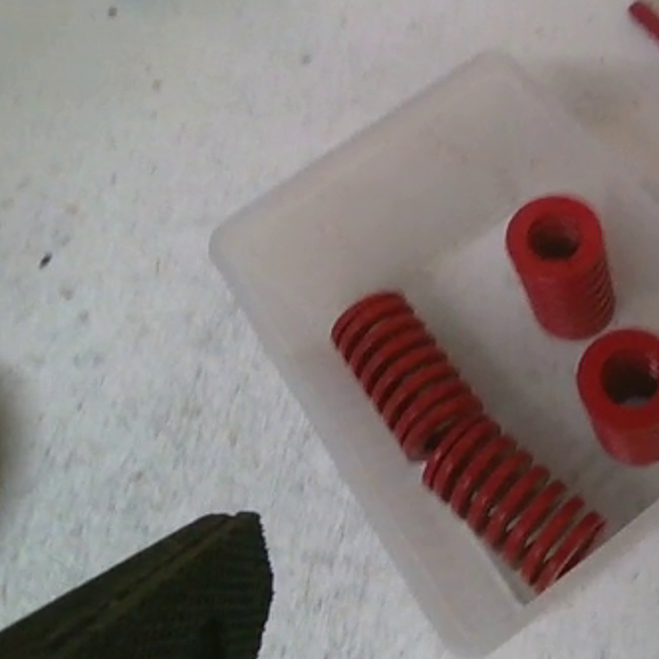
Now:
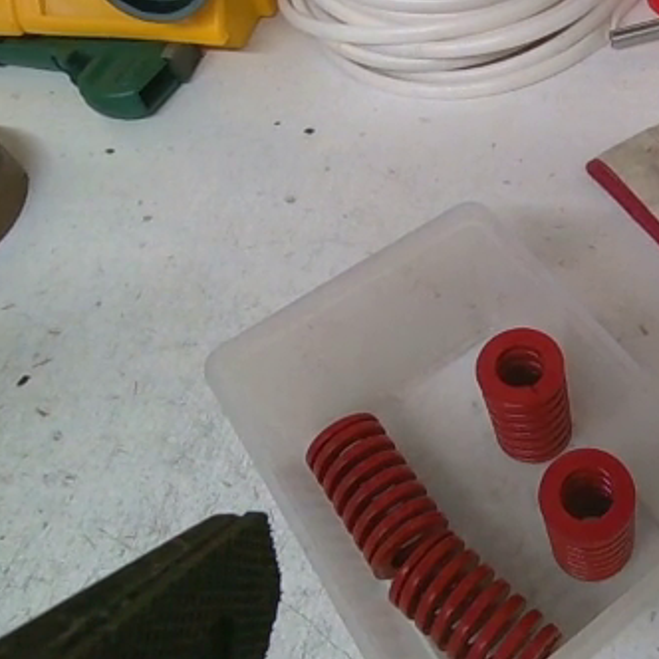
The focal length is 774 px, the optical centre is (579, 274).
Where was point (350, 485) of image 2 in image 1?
[377, 366]
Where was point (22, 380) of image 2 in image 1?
[44, 260]
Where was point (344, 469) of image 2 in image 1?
[370, 349]
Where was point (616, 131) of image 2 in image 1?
out of view
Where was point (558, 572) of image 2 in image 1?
[602, 456]
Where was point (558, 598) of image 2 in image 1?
[602, 483]
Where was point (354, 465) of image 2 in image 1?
[380, 345]
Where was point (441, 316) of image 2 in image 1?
[469, 183]
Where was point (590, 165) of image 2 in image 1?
[633, 8]
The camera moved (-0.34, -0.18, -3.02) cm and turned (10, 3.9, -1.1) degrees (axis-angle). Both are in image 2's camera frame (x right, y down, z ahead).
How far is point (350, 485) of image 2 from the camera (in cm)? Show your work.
Same point in image 1: (377, 366)
Lens distortion: small
With the camera's turn undone = (377, 366) rotated by (-10, -3.9, 1.1) degrees = (308, 506)
Parallax in x = 308 − 350 = -42 px
Pixels from centre = 308 − 579 = -271 px
Depth = (focal length × move right − pixels from centre × move ahead) / parallax = (774 × (-0.34) − (-271) × (-3.02)) / (-42) = (-263.16 − 818.42) / (-42) = -1081.58 / (-42) = 25.8 cm
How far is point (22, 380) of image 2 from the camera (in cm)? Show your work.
Same point in image 1: (44, 260)
Lens distortion: too large to triangulate
Depth ≈ 32.4 cm
